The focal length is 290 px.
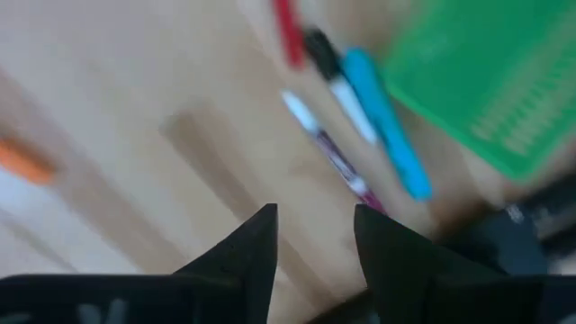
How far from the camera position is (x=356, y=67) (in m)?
0.182

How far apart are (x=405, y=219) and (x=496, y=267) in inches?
3.28

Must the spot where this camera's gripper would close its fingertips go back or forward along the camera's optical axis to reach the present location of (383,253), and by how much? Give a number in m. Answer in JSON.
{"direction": "back", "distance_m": 0.029}

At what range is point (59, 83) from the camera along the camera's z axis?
17.7cm

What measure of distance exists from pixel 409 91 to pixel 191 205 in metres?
0.175

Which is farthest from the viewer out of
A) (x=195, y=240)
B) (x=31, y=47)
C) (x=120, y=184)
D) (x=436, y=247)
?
(x=195, y=240)

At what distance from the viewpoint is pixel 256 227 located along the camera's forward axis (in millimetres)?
84

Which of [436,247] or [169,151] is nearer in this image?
[436,247]

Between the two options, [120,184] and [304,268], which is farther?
[304,268]

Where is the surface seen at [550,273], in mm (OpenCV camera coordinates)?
(227, 95, 252)

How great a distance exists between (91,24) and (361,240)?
0.618ft

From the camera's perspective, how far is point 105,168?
7.81 inches

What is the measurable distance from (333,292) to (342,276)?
18mm

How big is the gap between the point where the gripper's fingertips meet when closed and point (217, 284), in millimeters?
68

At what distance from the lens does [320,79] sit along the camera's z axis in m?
0.192

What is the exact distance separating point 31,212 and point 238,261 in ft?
0.723

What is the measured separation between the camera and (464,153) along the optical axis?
223mm

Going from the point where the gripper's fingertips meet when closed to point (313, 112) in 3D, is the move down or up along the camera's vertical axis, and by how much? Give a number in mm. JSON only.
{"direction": "up", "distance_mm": 53}

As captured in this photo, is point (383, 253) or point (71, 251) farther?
point (71, 251)

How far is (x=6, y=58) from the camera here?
16.9 cm

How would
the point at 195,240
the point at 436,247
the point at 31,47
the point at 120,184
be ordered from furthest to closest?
the point at 195,240
the point at 120,184
the point at 31,47
the point at 436,247

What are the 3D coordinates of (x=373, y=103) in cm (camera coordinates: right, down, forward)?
(5.5, -3.9, 19.0)

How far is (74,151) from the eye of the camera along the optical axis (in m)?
0.192

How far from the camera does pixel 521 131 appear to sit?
0.644 ft

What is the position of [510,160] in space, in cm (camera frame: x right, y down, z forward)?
(13.9, -0.2, 18.1)

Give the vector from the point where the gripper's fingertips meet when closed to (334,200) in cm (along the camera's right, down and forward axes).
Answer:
(2.4, 0.9, 11.6)

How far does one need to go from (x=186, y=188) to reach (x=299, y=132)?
0.090 m
